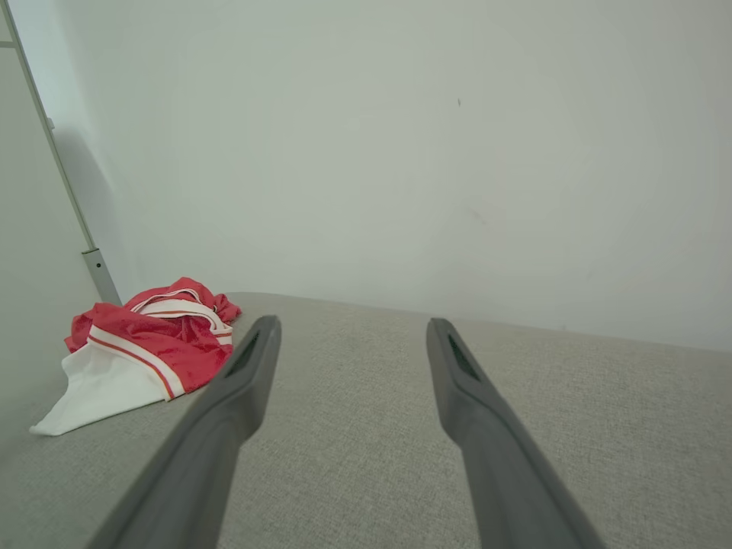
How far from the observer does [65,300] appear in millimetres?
807

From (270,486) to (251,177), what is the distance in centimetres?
66.8

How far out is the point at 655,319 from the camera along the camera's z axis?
1.642 ft

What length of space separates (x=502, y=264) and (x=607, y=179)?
174mm

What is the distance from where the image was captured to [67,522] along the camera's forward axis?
22.9 centimetres

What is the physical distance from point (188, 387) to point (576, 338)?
0.37 m

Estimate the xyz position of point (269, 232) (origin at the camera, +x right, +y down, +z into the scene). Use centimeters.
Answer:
(-20.7, -9.0, 80.6)

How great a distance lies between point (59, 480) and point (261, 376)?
30.9cm

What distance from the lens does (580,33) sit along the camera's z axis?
45.3cm

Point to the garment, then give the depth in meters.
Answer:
[146, 351], 0.361 meters

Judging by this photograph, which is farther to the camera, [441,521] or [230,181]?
[230,181]

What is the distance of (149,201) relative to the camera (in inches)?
37.16

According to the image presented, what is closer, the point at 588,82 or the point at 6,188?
the point at 588,82

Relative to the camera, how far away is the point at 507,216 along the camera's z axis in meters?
0.56

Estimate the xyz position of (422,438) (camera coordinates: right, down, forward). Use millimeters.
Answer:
(38, 111, 247)

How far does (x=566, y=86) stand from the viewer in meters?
0.47

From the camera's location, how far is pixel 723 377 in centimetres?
26.7

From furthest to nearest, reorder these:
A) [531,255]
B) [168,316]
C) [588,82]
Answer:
[531,255] > [588,82] > [168,316]
